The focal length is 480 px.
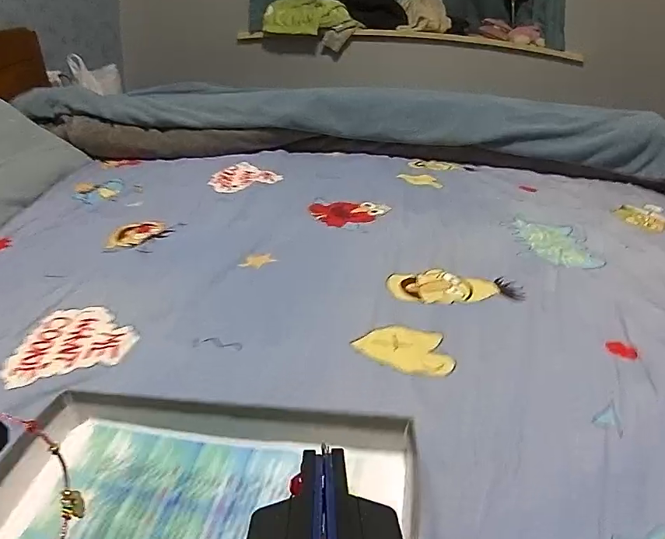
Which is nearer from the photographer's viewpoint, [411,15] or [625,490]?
[625,490]

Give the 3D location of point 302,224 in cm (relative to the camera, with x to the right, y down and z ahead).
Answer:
(-4.7, -7.1, 74.4)

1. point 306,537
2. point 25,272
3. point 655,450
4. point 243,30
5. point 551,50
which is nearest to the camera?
point 306,537

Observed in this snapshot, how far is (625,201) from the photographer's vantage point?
864 mm

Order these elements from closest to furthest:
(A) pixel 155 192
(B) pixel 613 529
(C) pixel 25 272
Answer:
(B) pixel 613 529
(C) pixel 25 272
(A) pixel 155 192

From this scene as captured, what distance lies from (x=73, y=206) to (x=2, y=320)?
0.415 meters

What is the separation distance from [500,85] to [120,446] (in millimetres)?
2197

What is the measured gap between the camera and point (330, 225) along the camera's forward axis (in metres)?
0.734

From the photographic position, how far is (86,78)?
175.2cm

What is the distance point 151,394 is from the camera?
393 millimetres

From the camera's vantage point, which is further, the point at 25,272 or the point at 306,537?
the point at 25,272

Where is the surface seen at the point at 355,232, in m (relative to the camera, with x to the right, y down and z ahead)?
(0.033, -0.055, 0.704)

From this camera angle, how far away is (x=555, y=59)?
1.914 meters

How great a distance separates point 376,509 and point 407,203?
2.486 feet

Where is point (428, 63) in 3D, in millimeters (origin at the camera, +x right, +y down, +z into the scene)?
(444, -973, 2056)

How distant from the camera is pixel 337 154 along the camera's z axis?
1.140 metres

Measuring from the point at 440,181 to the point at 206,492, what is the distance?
78.5cm

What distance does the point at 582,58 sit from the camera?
1.865 m

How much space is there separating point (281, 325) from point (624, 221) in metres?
0.662

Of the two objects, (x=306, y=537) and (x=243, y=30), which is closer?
(x=306, y=537)

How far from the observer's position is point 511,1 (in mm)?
2253

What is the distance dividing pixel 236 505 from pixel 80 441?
15.7cm

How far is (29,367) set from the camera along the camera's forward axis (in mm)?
426
